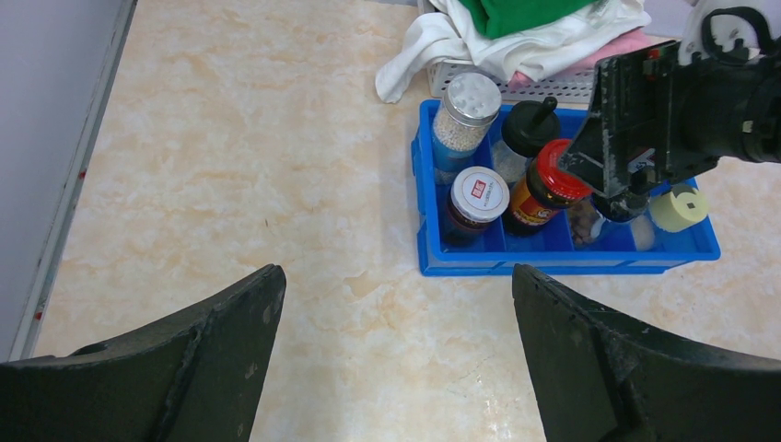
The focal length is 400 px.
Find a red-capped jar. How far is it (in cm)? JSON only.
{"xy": [549, 191], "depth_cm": 39.5}
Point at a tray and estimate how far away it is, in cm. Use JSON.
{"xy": [500, 250], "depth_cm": 45.5}
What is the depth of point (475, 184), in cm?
42.1
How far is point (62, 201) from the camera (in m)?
0.487
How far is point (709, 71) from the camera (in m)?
0.258
